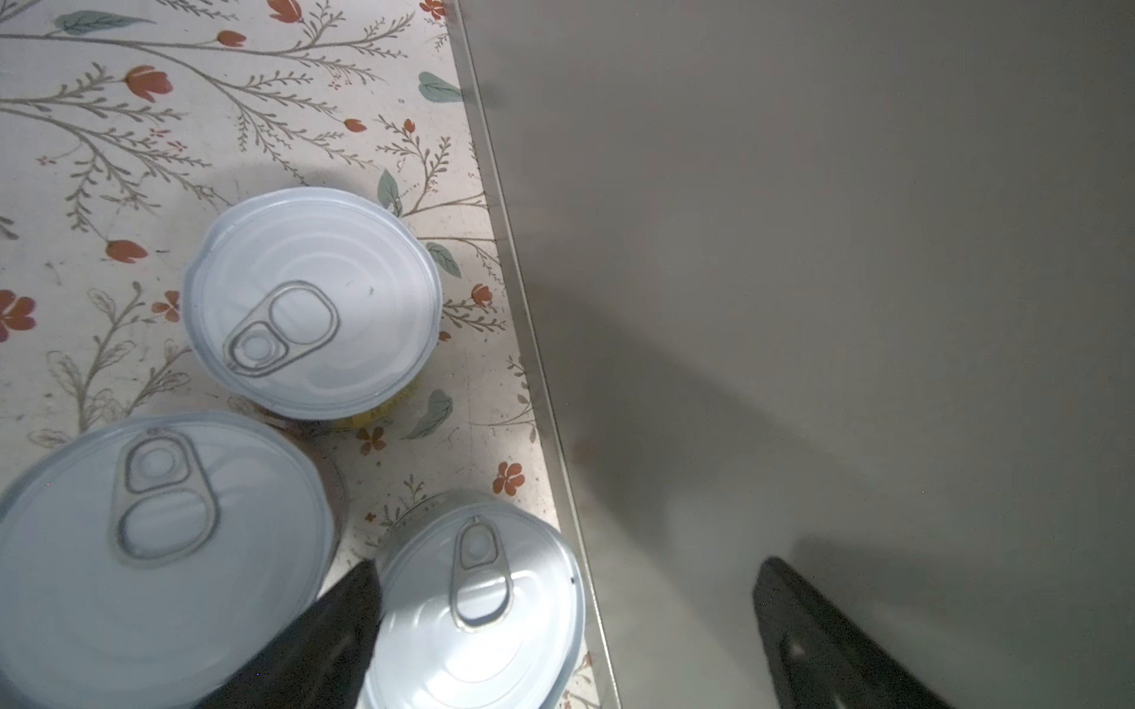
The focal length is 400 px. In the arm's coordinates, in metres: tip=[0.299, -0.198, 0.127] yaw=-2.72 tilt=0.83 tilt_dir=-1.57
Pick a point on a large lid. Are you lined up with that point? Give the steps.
Large lid: at (482, 589)
Going straight down, the gripper lands at: (503, 550)
Offset right in the picture ≈ -0.006 m
Offset up in the picture ≈ -0.011 m
Picture right, in the arm's axes = (cos(yaw), sin(yaw)) = (cos(-2.72), sin(-2.72)) = (-0.912, -0.409)
Picture up, in the arm's axes = (-sin(yaw), cos(yaw)) = (0.409, -0.912)
Move = offset right × picture right + offset up × picture up = -0.006 × (-0.912, -0.409) + (-0.011) × (0.409, -0.912) = (0.001, 0.012) m
New position = tip + move = (0.299, -0.198) + (0.001, 0.012) = (0.300, -0.186) m
Length of the move = √(0.001² + 0.012²) = 0.012 m
Lined up (within 0.02 m)? 0.012 < 0.02, so yes
